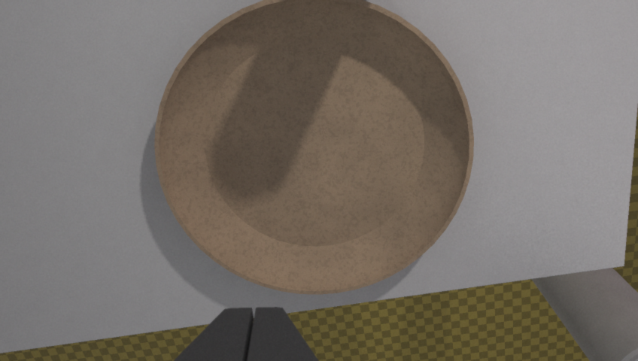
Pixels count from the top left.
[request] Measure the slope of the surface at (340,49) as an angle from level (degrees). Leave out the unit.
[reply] 0
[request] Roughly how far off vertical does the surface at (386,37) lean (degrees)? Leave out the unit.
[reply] 52
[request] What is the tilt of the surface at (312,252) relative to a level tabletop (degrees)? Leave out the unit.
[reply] 31
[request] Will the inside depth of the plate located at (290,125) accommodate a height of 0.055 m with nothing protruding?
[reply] Nope
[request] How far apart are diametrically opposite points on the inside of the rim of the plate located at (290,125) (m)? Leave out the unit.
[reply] 0.246
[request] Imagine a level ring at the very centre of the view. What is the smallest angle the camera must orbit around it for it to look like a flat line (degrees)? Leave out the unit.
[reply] 68
